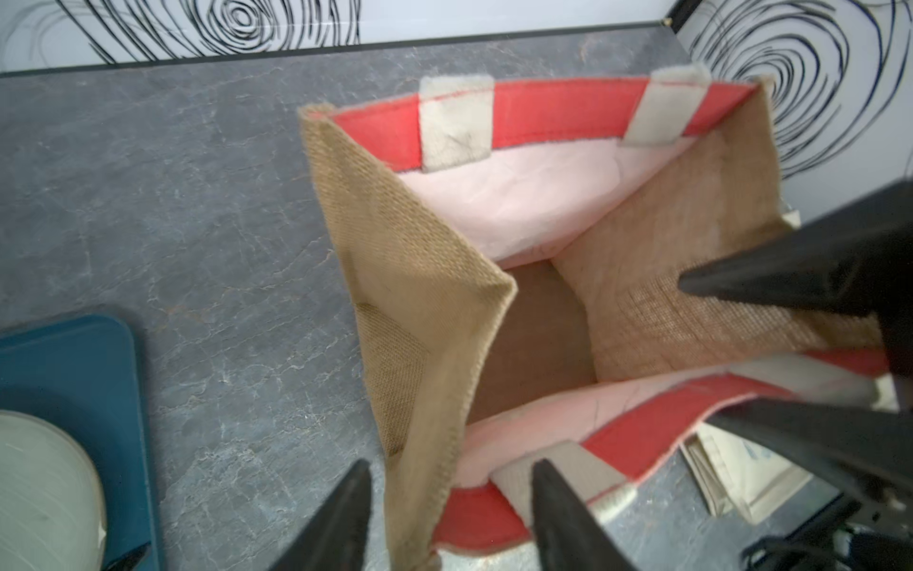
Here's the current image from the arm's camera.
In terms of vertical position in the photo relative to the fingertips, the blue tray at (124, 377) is further up.
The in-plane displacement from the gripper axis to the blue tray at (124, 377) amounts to 28.3 cm left and 10.0 cm down.
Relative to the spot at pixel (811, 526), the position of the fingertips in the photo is higher.
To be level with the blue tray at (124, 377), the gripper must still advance 15.0 cm.
